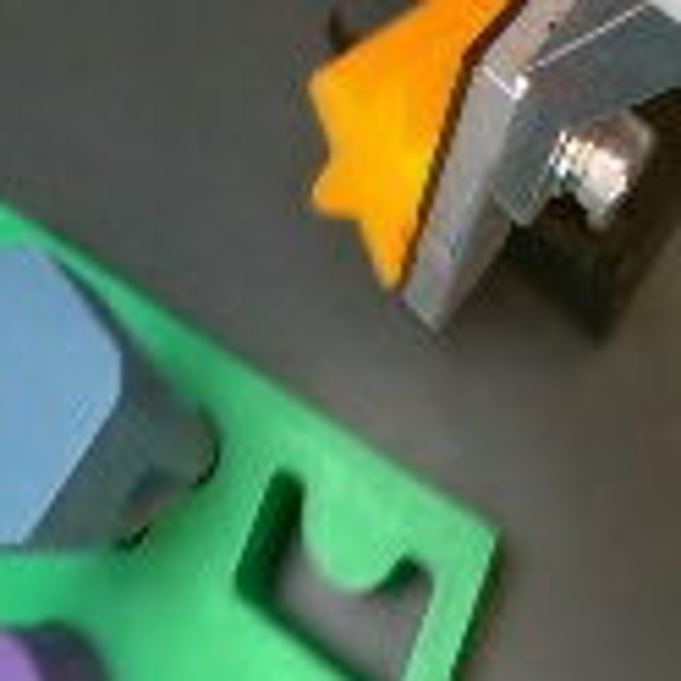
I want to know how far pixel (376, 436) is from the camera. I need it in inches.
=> about 14.2 in
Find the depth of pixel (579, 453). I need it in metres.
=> about 0.348 m
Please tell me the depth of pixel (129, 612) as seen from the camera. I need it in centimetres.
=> about 31.6 cm
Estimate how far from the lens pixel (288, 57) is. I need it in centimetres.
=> about 39.7 cm
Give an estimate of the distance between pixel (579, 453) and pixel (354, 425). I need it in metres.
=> about 0.085 m
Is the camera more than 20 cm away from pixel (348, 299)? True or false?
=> true
